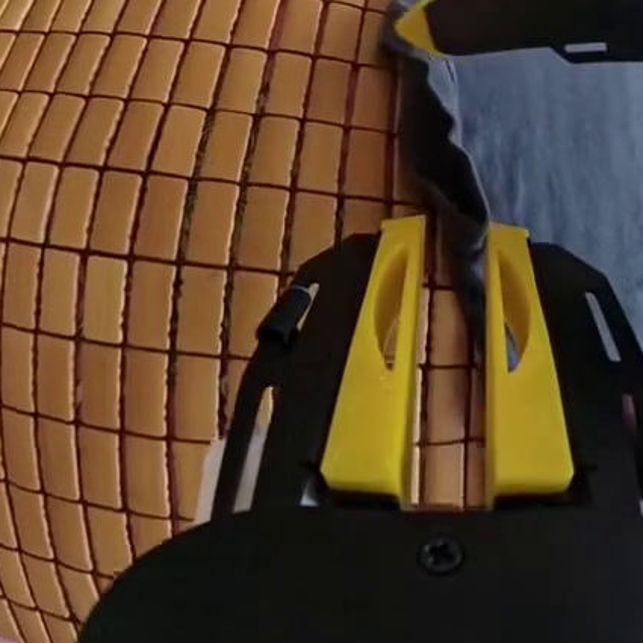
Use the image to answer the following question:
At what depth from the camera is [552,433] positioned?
0.06 meters

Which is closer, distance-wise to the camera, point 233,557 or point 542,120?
point 233,557

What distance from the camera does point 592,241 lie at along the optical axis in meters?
0.22

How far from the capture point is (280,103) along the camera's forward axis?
207 mm

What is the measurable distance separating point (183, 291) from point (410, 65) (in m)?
0.17

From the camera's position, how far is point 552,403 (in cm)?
6.8

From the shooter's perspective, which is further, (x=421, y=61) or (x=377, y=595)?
(x=421, y=61)

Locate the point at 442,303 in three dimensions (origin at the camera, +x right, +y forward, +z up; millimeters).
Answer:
(61, 212, 8)

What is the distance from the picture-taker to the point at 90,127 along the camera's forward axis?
0.654 ft

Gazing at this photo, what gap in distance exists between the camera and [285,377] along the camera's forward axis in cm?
8.5

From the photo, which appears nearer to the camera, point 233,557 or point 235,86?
point 233,557

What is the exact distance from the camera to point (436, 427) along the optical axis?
21.5 centimetres

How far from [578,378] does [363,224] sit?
0.15 meters

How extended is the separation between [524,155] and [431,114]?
6.4 centimetres

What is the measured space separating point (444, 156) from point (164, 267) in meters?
0.15

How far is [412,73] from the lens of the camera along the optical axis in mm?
208

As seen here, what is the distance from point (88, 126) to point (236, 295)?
0.12 metres

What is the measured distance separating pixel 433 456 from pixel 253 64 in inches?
8.97

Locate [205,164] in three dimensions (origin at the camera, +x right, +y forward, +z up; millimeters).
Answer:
(-61, 204, 74)

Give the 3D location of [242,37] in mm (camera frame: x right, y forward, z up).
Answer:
(-54, 205, 151)

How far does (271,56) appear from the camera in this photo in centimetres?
20.7
